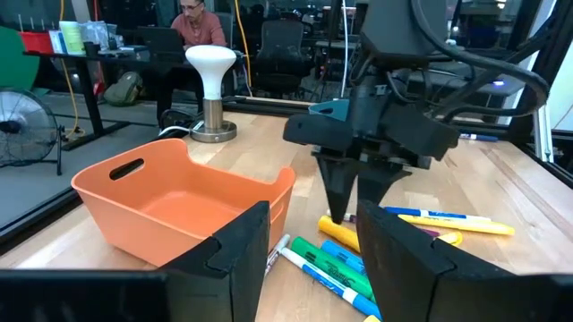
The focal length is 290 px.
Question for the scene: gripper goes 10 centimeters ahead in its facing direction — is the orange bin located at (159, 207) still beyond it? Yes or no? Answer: yes
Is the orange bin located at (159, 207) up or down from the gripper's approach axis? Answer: down
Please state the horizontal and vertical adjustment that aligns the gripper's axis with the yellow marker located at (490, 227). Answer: right by 24.0 centimeters and down by 14.2 centimeters
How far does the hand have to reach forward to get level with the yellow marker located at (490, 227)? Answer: roughly 21.4 centimeters
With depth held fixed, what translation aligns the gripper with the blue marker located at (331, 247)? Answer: right by 3.5 centimeters and down by 13.3 centimeters
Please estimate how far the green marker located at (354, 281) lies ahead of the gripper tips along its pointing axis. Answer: roughly 11.9 centimeters
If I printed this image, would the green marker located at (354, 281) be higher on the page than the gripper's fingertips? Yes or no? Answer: no
